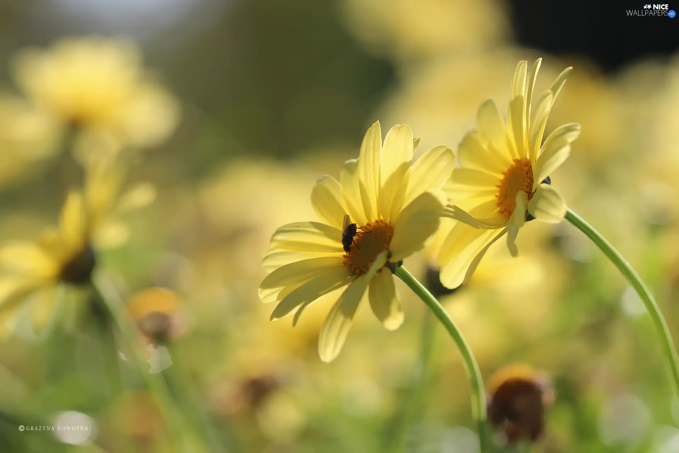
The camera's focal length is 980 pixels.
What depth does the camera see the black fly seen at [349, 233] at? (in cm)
20.2 cm

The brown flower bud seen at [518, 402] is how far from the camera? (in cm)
20.9 cm

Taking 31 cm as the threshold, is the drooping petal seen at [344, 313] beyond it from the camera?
No

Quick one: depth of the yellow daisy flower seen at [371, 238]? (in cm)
19.8 cm

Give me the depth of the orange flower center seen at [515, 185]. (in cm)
19.5 cm

